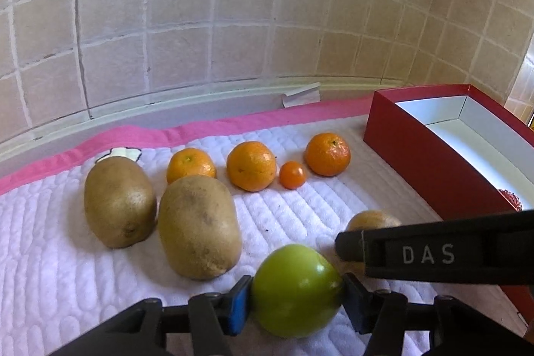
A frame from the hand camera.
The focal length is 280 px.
With the green apple as the reference, the white towel near column 70, row 289 lies to the left in the picture.
direction to move the tiny orange fruit near column 293, row 175 to reach the white towel near column 70, row 289, left or right: left
toward the green apple, the camera-relative depth direction for the tiny orange fruit near column 293, row 175: closer
Vertical direction in the photo, the tiny orange fruit near column 293, row 175 to the green apple: down.
The answer for where the tiny orange fruit near column 293, row 175 is vertically in the image relative to the white towel near column 70, row 289 is up.
the white towel near column 70, row 289 is the destination; in depth from the camera, the tiny orange fruit near column 293, row 175 goes closer
